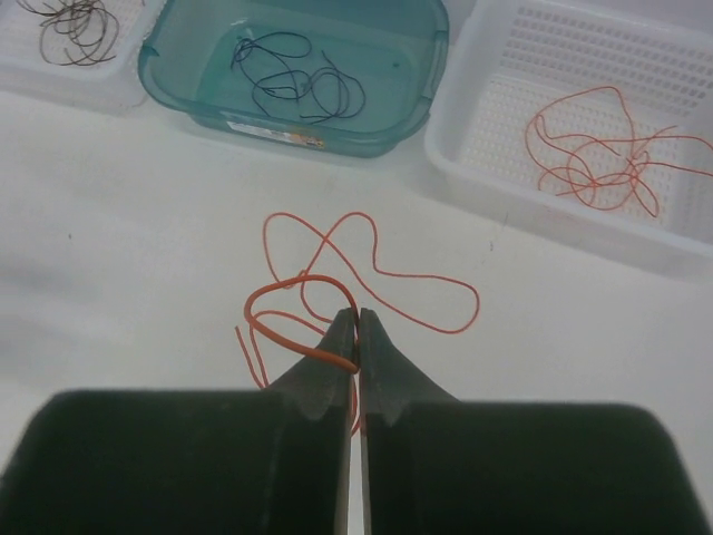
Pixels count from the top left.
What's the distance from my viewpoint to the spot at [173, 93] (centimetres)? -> The camera is separated from the spot at [173, 93] by 56.8 cm.
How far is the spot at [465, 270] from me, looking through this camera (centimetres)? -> The distance from the camera to the spot at [465, 270] is 53.6 cm.
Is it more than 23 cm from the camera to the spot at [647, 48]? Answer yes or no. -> Yes
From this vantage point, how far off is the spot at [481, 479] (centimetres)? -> The image puts the spot at [481, 479] at a depth of 3.3 cm.
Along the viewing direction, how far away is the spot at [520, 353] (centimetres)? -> The spot at [520, 353] appears at a camera distance of 50.3 cm.
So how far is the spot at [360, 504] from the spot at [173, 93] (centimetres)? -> Taking depth into account, the spot at [360, 504] and the spot at [173, 93] are 54.1 cm apart.
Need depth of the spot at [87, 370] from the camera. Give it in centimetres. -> Looking through the camera, the spot at [87, 370] is about 49.6 cm away.
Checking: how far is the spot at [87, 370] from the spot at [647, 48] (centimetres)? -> The straight-line distance between the spot at [87, 370] and the spot at [647, 48] is 75.9 cm.
